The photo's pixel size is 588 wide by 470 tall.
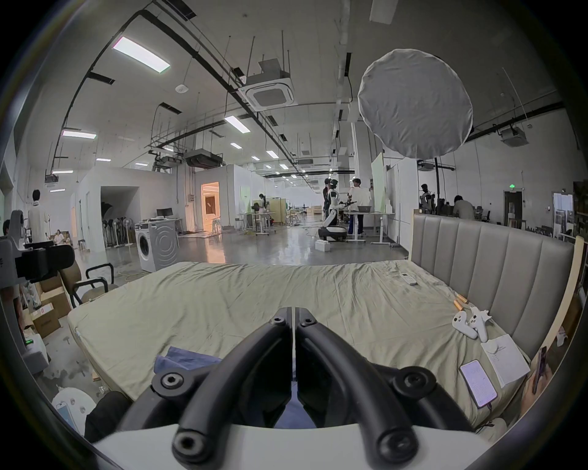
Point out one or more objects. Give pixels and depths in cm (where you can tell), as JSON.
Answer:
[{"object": "remote", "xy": [408, 279], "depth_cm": 80.6}, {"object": "bed", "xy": [222, 304], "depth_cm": 70.0}, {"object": "phone", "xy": [479, 382]}, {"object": "paper sheet", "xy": [506, 363]}, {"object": "headboard", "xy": [496, 271]}]

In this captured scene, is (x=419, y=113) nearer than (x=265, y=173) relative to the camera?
Yes

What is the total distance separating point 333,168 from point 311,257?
5666mm

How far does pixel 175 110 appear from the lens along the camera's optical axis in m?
4.582

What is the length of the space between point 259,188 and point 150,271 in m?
6.360

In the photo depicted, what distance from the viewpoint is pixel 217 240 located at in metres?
5.156

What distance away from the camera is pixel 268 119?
6.651 metres

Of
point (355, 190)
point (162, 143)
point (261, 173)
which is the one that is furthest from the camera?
point (261, 173)

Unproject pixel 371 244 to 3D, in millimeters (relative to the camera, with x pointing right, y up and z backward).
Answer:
(1772, -219, -3745)

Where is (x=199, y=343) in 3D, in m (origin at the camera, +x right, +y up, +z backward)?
(-0.312, -0.355, -0.443)

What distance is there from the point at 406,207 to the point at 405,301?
276.5 centimetres

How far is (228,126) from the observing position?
20.652 feet

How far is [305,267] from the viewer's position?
1.176 meters

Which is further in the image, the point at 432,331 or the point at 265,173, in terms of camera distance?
the point at 265,173

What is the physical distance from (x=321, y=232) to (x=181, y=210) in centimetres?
641.3

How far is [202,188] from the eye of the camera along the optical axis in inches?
283.90

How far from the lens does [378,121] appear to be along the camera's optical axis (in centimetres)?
101.1

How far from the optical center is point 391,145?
1.105 m
